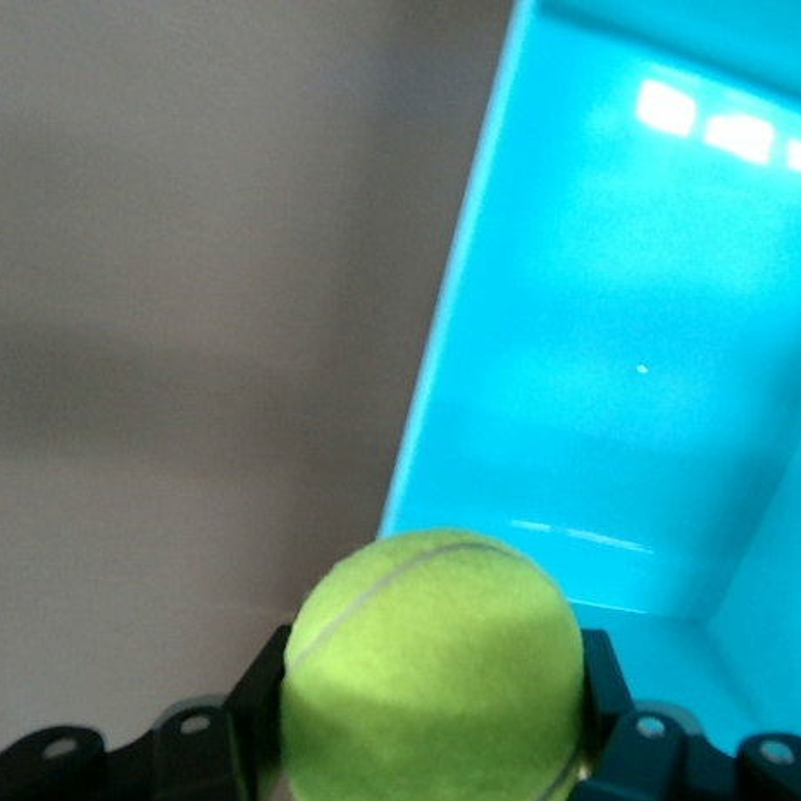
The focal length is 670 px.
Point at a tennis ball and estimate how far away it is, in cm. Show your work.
Location: (429, 707)
Endpoints: (285, 678), (583, 678)
Size in pixels = 583 - 285 = 298 px
Physical size: about 5.9 cm
Distance from the camera = focal length * physical size / size in pixels = 670 * 5.9 / 298 = 13.3 cm
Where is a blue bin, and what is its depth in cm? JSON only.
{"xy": [729, 366], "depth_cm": 35.9}
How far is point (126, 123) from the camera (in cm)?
28.1
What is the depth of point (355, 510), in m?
0.366
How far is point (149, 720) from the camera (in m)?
0.405
